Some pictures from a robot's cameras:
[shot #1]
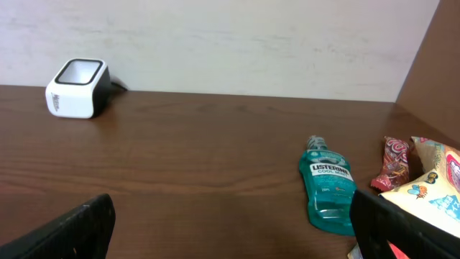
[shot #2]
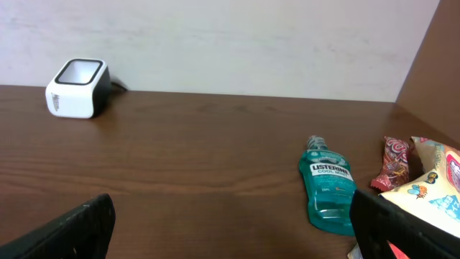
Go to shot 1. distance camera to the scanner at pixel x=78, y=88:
44.2 centimeters
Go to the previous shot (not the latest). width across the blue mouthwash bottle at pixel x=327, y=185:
6.7 centimeters
